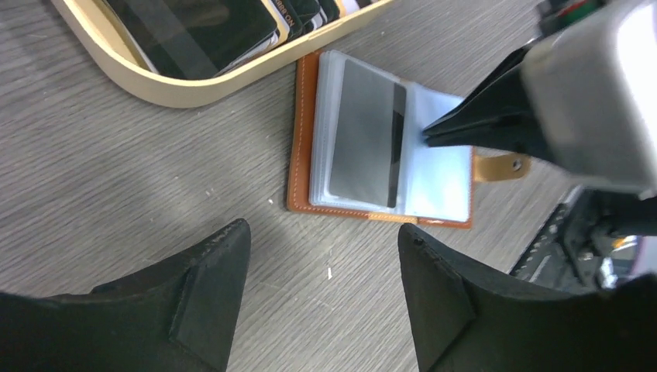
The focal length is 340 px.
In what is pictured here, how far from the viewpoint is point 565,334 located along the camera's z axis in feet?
0.160

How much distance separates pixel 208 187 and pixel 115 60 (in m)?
0.073

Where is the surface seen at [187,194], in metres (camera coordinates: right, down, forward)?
(-0.071, 0.003, 0.169)

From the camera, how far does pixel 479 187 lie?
280 millimetres

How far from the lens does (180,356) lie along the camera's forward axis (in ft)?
0.261

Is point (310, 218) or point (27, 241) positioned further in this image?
point (310, 218)

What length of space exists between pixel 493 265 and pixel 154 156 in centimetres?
26.7

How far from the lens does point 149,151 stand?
16.2 centimetres

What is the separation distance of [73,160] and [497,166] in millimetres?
273

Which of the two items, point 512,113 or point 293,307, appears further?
point 293,307

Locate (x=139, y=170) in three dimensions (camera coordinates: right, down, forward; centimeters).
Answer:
(-9.1, -0.9, 16.0)

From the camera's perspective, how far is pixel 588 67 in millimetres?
77

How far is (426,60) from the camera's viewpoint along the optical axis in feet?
0.861

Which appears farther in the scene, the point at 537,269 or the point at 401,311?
the point at 537,269

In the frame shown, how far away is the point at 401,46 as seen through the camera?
251 mm

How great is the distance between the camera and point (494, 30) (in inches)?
12.22

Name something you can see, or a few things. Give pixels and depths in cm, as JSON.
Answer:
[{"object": "oval tan tray", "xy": [178, 89], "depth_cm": 13.5}]

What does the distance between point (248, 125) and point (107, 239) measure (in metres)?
0.089
